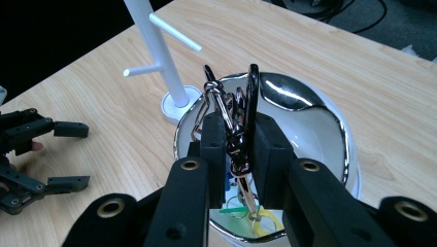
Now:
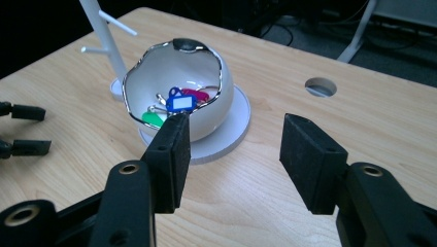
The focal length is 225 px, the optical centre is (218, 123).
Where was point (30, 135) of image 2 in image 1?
[73, 155]
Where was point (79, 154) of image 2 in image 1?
hidden
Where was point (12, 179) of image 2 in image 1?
[49, 216]
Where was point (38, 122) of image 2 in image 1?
[82, 139]
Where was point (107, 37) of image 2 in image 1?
[160, 48]
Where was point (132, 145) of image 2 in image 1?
hidden
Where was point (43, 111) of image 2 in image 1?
[87, 128]
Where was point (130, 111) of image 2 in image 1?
hidden
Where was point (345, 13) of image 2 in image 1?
out of view
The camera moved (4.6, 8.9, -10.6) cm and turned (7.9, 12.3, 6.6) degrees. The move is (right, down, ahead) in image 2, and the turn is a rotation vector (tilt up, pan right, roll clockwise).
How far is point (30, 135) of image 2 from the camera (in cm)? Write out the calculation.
Match in image 1: (73, 155)
Lens distortion: small
Without the rotation = (73, 155) rotated by (-7.9, -12.3, -6.6) degrees = (-8, 221)
Parallax in y = 221 − 135 = 86 px
Pixels from centre = 221 − 123 = 98 px
Depth = (focal length × move down − pixels from centre × move ahead) / parallax = (225 × 8.9 − 98 × (-10.6)) / 86 = (2002.5 − (-1038.8)) / 86 = 3041.3 / 86 = 35.4 cm
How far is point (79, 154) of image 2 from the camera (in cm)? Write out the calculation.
Match in image 1: hidden, so can't triangulate
Depth ≈ 31.9 cm
